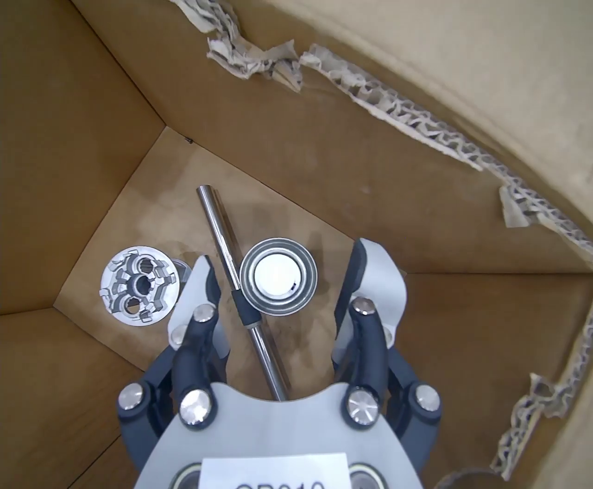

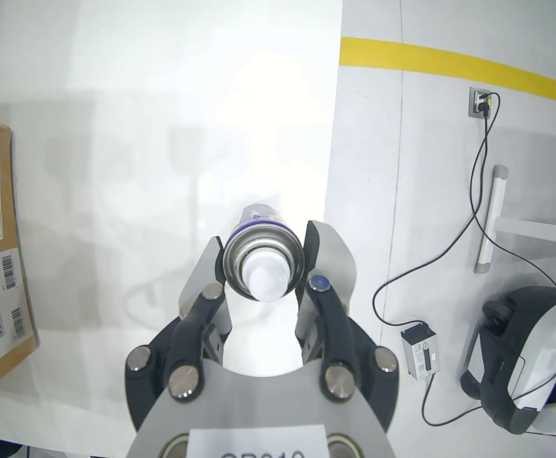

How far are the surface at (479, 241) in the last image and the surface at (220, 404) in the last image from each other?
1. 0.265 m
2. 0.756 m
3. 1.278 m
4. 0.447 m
3

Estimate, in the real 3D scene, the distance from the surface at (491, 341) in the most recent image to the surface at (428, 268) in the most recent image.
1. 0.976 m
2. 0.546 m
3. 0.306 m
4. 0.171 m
2

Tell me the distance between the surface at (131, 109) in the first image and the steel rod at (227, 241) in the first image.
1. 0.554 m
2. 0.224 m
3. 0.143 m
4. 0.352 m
3

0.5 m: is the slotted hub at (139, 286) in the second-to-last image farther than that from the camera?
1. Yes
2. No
2

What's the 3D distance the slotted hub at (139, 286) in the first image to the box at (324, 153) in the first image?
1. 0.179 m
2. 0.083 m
1

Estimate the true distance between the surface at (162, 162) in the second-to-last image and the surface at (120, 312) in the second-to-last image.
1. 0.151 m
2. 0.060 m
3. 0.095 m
1

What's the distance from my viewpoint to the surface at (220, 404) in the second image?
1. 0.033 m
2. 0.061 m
2

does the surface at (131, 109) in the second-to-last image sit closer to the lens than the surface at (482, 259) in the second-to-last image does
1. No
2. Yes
1

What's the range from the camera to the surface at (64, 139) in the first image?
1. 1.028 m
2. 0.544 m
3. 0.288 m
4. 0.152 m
4

